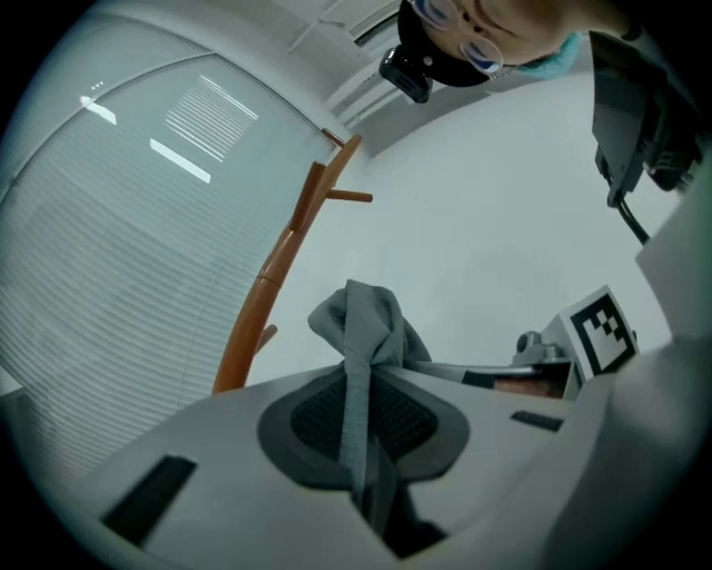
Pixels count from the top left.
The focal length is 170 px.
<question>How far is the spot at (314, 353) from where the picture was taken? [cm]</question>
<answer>55.3 cm</answer>
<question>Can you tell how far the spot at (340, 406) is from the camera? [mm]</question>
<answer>94 mm</answer>
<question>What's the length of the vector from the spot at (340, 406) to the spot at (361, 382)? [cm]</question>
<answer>2.1 cm</answer>
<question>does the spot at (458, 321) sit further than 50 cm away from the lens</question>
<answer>No</answer>
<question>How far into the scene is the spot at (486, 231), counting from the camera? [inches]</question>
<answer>16.9 in</answer>
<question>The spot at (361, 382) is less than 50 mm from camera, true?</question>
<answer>No</answer>
